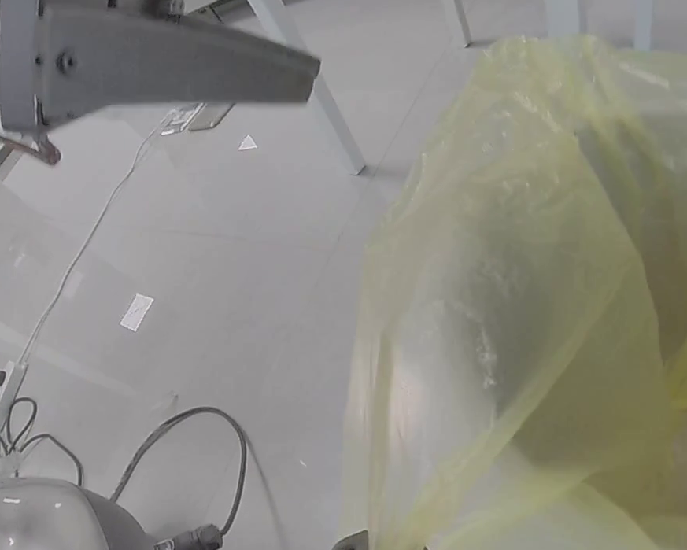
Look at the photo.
Operator: Distance of the point at (x=184, y=444) from the lens in centimeters?
Robot: approximately 48.6cm
Operator: How far away from the viewer does the point at (x=20, y=496) sit in centimeters?
Robot: approximately 22.6cm
Operator: Is the point at (x=67, y=327) nearer than 49cm to the camera or not?
Robot: no
Operator: Any idea how far the point at (x=246, y=341) is from the point at (x=134, y=145) in centimeters?
Robot: approximately 95.9cm
Operator: Report the depth value at the point at (x=246, y=341). (Unit: centimeters)
Robot: approximately 53.3cm
Operator: Measure how far the point at (x=20, y=496) and the point at (x=67, y=327) are from each other. (Unit: centimeters)
Robot: approximately 66.8cm
